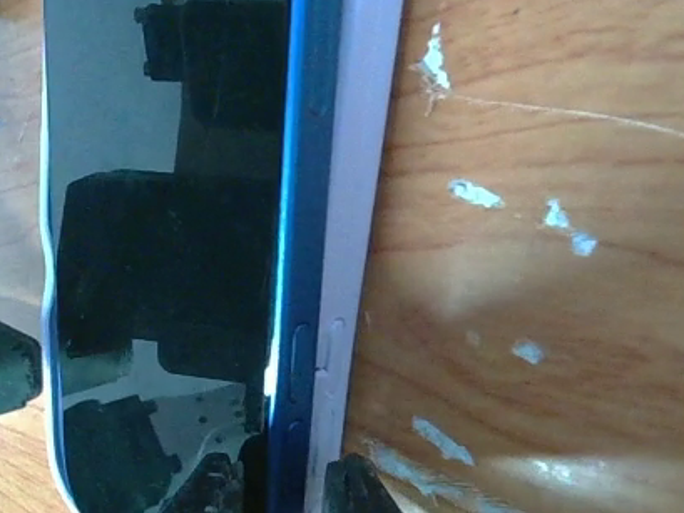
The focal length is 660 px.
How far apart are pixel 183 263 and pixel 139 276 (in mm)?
13

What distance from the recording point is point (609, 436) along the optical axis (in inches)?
3.18

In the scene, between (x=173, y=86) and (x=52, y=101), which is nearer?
(x=173, y=86)

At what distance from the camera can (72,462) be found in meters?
0.142

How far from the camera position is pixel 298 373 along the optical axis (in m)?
0.092

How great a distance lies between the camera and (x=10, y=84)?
15.9cm

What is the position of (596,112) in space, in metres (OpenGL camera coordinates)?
(0.028, 0.016, -0.076)

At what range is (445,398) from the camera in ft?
0.308

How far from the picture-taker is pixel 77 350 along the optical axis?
0.440 ft

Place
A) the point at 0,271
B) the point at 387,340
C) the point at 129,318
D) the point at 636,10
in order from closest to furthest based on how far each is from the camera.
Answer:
the point at 636,10 < the point at 387,340 < the point at 129,318 < the point at 0,271

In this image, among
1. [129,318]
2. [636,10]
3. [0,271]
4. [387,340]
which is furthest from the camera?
[0,271]

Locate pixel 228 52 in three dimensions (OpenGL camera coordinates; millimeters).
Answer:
(-17, 30, -93)

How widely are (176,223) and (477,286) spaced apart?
0.050 meters

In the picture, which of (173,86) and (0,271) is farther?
(0,271)

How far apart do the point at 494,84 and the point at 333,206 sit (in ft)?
0.083

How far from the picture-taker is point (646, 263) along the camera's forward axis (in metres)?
0.076

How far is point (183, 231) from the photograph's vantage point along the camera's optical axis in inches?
4.17

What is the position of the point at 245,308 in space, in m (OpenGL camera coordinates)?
(-0.015, -0.008, -0.099)

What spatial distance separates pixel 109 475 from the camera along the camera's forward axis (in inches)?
5.24

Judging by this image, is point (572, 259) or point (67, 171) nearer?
point (572, 259)

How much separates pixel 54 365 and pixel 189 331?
52 millimetres

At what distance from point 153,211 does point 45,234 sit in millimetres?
41
